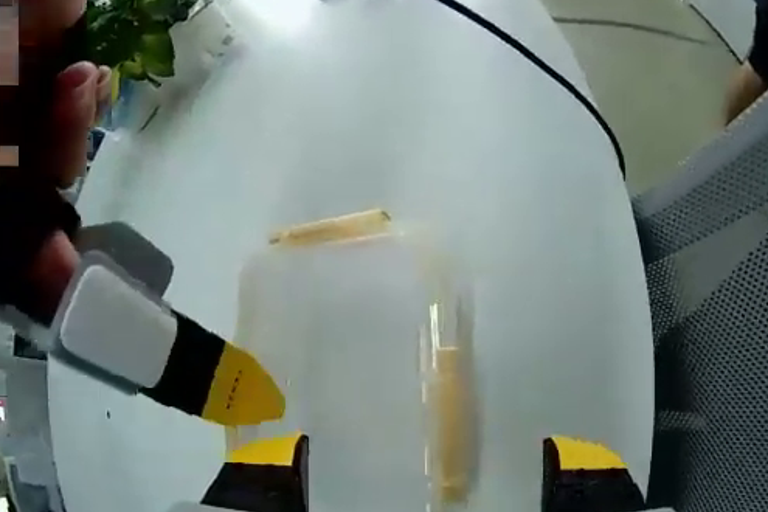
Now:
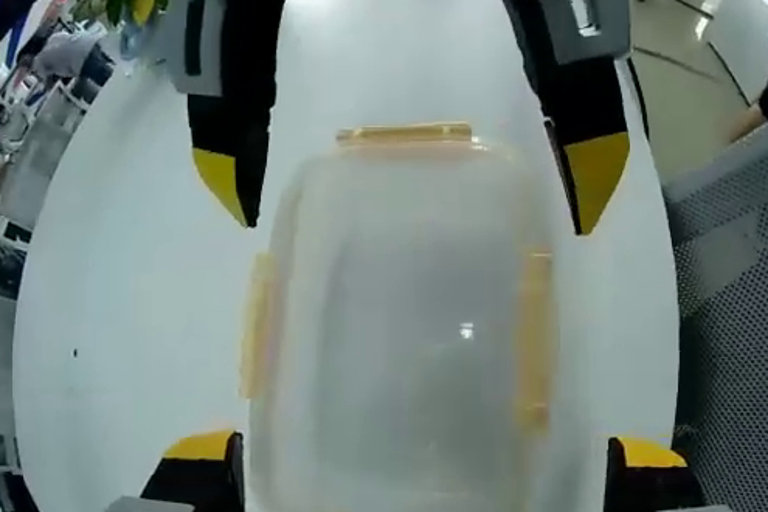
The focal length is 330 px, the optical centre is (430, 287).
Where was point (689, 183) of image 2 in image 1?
[664, 194]
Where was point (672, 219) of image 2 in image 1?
[644, 237]
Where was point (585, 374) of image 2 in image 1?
[549, 420]
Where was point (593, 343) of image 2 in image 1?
[555, 390]
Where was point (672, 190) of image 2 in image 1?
[644, 203]
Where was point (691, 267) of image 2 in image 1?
[672, 285]
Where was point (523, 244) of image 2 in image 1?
[477, 298]
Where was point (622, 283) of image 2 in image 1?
[586, 323]
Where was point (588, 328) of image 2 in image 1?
[549, 375]
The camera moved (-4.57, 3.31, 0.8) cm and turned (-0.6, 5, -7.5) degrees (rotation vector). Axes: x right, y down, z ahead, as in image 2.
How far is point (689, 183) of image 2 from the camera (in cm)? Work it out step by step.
Same point in image 1: (664, 194)
Lens distortion: too large to triangulate
Depth by eye ≈ 17.2 cm
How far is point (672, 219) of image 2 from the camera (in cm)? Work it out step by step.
Same point in image 1: (644, 237)
Lens distortion: too large to triangulate
Depth by eye ≈ 19.7 cm
